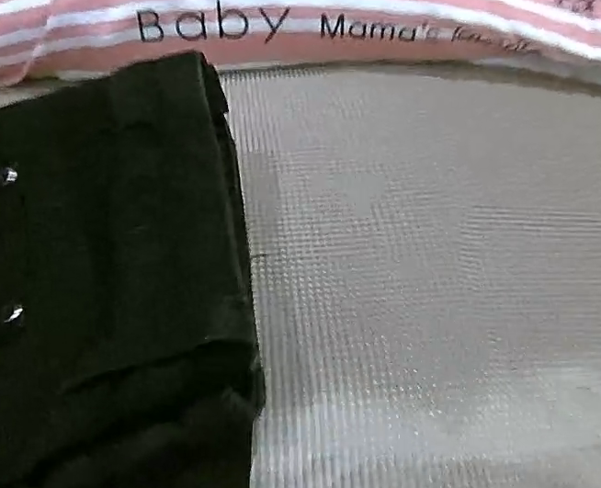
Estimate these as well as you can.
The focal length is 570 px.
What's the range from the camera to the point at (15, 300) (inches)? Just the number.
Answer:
7.2
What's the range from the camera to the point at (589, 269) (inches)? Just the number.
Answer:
10.3
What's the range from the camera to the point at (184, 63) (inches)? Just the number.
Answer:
8.6
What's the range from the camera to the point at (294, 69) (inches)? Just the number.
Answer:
14.8
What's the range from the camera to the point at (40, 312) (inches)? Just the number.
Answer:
7.1
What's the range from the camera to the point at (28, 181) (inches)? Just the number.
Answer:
8.1
